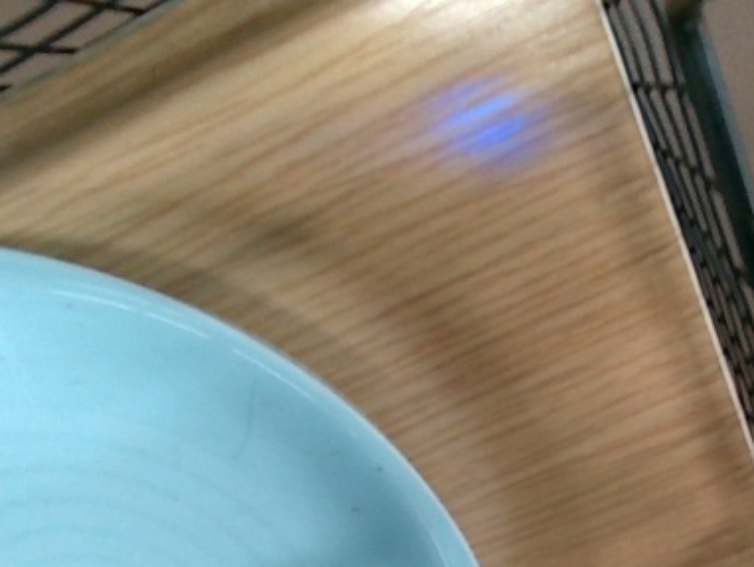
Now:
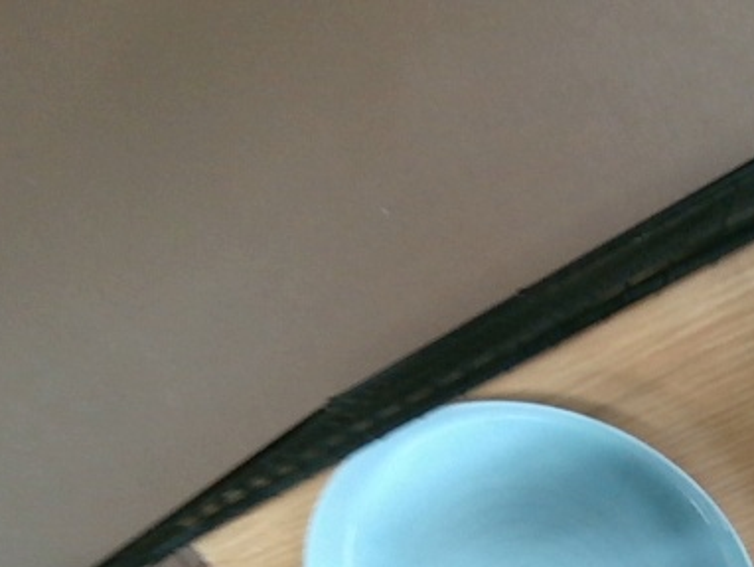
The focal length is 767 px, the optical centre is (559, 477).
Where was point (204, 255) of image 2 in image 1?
out of view
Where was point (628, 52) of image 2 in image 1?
out of view
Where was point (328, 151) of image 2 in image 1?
out of view
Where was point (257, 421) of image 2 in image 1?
out of view
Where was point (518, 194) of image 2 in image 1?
out of view
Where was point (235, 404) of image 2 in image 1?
out of view
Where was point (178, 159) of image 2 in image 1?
out of view
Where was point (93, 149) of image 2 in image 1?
out of view
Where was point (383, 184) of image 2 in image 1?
out of view
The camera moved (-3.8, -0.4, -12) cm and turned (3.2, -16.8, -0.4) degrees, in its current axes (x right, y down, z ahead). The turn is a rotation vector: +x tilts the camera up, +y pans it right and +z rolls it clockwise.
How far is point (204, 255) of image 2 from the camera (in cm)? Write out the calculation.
Same point in image 1: out of view, so can't triangulate
Estimated depth ≈ 45.6 cm
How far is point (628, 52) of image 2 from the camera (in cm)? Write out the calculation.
Same point in image 1: out of view, so can't triangulate
Estimated depth ≈ 36.4 cm
